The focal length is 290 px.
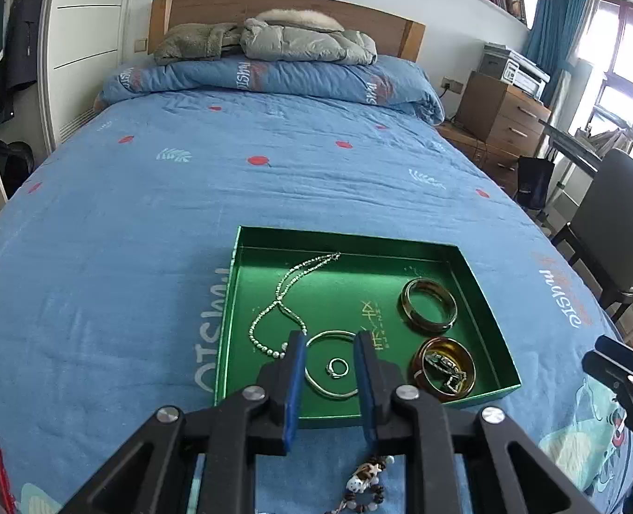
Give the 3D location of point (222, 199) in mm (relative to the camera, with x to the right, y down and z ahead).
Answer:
(-146, -90, 420)

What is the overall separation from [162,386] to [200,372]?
0.126 feet

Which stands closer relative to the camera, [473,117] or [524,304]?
[524,304]

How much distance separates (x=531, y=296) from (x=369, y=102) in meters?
1.043

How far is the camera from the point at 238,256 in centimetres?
32.0

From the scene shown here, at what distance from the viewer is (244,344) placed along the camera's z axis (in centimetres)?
25.6

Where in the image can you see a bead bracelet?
[362,485]

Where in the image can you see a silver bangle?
(330, 394)

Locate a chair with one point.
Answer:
[623, 210]

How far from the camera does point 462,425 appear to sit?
0.062 m

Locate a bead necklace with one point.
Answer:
(281, 292)

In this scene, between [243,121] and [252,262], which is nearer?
[252,262]

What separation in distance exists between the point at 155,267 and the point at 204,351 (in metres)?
0.131

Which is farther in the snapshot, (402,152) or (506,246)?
(402,152)

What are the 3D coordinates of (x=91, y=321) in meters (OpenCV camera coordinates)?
(-0.247, 0.067, 0.234)

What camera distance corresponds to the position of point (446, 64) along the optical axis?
4.635 feet

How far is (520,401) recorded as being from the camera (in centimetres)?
24.0

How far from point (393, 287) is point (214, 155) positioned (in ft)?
1.415

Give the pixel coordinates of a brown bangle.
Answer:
(427, 328)

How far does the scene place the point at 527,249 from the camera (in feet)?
1.612

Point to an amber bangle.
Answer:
(446, 343)

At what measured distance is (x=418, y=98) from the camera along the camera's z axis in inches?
43.99

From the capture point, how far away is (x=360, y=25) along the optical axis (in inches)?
46.89
